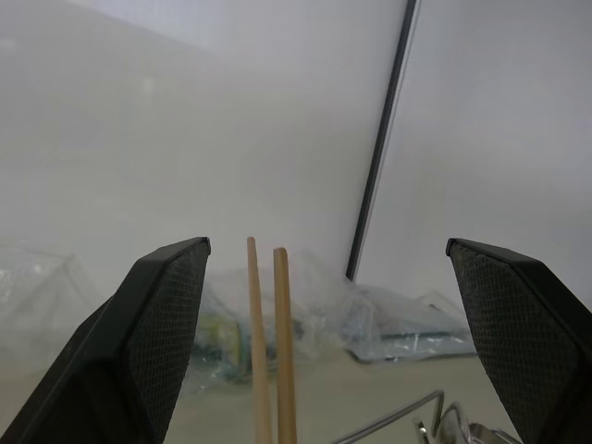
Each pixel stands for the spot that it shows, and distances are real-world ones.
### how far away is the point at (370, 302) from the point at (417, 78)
56.0 centimeters

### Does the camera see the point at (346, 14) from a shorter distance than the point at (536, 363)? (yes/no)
No

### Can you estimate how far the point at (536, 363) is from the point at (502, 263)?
2.0 centimeters

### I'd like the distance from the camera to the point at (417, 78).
84.7 centimeters

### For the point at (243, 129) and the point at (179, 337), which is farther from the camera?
The point at (243, 129)

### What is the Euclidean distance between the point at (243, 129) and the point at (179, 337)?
74.6 centimeters

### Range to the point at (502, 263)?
7.8 centimeters

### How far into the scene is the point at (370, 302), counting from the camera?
58.1 centimeters

